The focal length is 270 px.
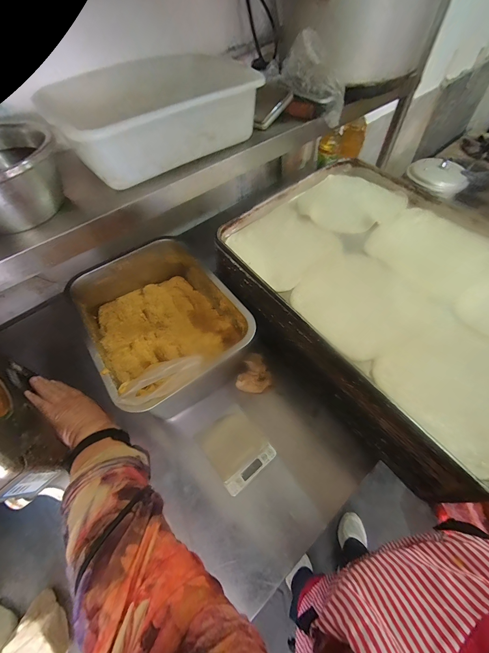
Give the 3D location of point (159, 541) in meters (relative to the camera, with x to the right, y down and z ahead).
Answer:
(-0.073, 0.186, 0.232)

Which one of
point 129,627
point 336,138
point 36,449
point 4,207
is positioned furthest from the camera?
point 336,138

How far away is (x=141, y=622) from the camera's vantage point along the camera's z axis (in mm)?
172

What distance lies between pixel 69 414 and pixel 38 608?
0.254 m

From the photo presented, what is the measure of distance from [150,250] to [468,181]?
1687mm

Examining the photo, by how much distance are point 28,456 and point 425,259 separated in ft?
2.160

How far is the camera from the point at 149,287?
644 millimetres

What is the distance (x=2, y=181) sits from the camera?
0.365m

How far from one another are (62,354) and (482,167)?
9.101 feet

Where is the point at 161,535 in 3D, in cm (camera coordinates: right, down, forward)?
(-7.5, 18.8, 24.1)

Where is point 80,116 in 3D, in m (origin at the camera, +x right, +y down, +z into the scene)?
(-0.302, -0.386, 0.493)

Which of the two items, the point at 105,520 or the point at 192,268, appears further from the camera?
the point at 192,268

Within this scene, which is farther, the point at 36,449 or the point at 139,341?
the point at 139,341

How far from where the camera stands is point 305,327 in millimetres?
429

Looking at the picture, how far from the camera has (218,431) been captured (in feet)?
1.685

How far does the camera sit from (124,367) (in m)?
0.495

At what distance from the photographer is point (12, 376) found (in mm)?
420

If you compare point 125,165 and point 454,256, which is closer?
point 125,165

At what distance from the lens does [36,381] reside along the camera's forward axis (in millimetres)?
438

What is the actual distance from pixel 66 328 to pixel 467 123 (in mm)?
2881

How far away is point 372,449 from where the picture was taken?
47.0 centimetres

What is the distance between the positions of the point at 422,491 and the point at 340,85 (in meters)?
0.751

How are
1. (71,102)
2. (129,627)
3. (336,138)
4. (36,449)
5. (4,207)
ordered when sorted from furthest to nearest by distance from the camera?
(336,138)
(71,102)
(4,207)
(36,449)
(129,627)
